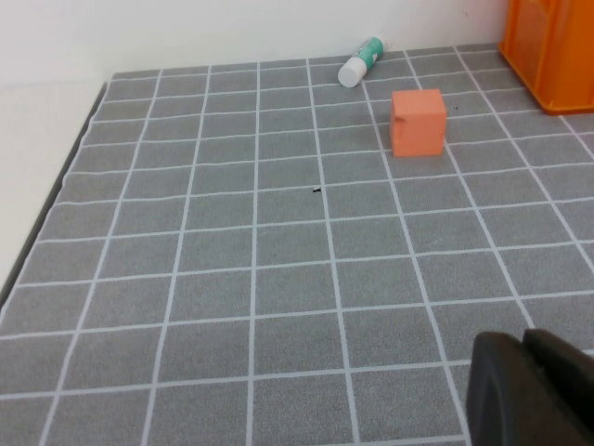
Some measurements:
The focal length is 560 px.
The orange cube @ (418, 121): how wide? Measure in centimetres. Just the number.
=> 3.9
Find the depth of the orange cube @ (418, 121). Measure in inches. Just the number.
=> 16.3
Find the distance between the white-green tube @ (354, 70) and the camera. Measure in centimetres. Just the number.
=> 52.9
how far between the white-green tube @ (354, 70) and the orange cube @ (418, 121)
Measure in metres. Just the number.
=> 0.139
